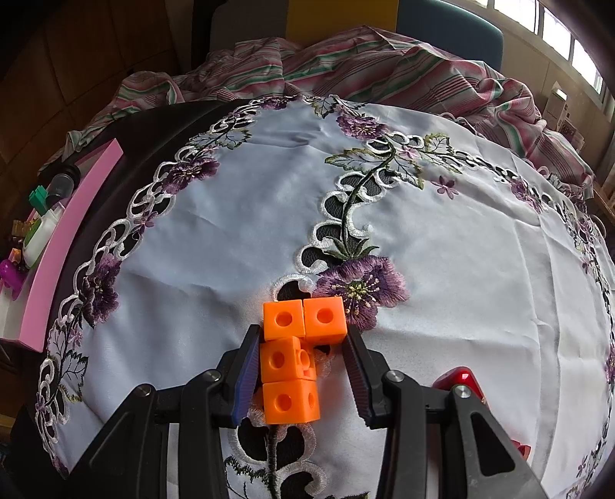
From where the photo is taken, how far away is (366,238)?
6.24 inches

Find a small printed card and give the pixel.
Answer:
(558, 109)

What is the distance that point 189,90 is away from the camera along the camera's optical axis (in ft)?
1.695

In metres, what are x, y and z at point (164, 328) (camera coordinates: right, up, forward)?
(-0.084, -0.037, 0.123)

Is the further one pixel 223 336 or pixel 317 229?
pixel 317 229

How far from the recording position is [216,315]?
129 millimetres

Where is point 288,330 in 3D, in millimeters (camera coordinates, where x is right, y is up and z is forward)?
(-6, -30, 109)

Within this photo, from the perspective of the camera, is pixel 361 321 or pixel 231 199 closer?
pixel 361 321

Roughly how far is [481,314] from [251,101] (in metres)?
0.394

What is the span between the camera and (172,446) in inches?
3.46

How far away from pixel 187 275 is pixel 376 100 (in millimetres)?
463

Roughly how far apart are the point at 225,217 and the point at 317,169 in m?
0.091

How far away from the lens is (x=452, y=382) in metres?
0.092

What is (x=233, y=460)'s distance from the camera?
87mm

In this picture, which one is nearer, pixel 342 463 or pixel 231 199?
pixel 342 463

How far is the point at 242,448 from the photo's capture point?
0.091m

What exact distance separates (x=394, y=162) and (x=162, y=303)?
0.232m

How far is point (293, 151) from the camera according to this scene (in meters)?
0.210
